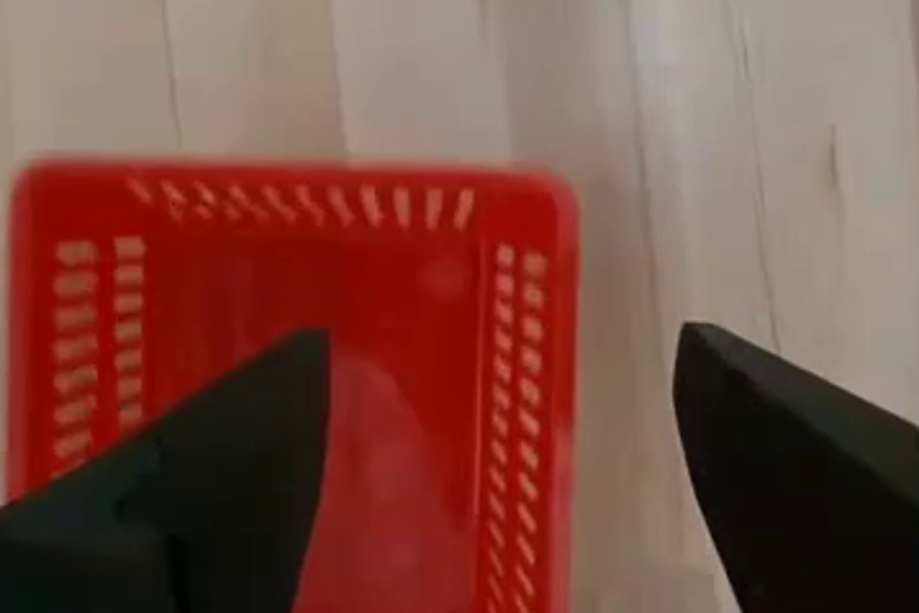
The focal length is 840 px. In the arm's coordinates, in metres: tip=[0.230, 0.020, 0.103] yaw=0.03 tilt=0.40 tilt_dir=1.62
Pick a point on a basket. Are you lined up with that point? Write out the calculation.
Basket: at (406, 383)
Where the gripper would land: (468, 308)
Error right in the image ≈ -0.016 m
Error up in the image ≈ -0.021 m
Image right, in the arm's axes = (cos(yaw), sin(yaw)) = (cos(0.03), sin(0.03)) = (1.000, 0.030)
Image up, in the arm's axes = (-sin(yaw), cos(yaw)) = (-0.030, 1.000)
Move = error right × image right + error up × image up = -0.016 × (1.000, 0.030) + (-0.021) × (-0.030, 1.000) = (-0.015, -0.021) m
New position = tip + move = (0.230, 0.020) + (-0.015, -0.021) = (0.215, -0.001) m
Length of the move = √((-0.015)² + (-0.021)²) = 0.026 m
Lined up (within 0.02 m)? 0.026 ≥ 0.02, so no
